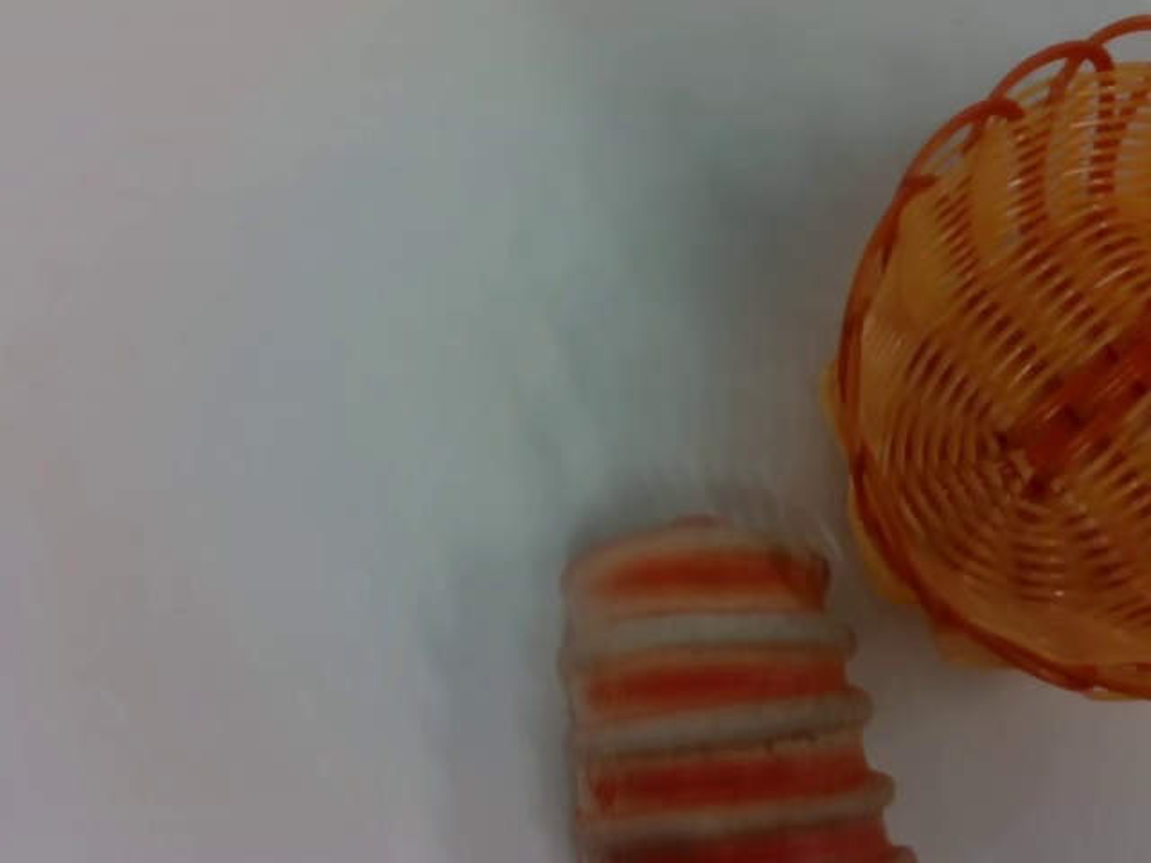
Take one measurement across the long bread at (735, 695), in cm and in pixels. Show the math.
Real size ≈ 5.4 cm
Endpoints: (568, 709), (855, 685)
Size in pixels = √((855 − 568)² + (709 − 685)²) = 288 px
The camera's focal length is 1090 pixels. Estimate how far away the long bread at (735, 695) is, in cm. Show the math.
Depth = focal length × real size ÷ size in pixels = 1090 × 5.4 ÷ 288 = 20.4 cm
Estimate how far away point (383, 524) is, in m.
0.23
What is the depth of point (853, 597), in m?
0.24
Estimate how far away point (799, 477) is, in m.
0.25
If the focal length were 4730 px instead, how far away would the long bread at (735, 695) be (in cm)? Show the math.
Depth = focal length × real size ÷ size in pixels = 4730 × 5.4 ÷ 288 = 88.7 cm
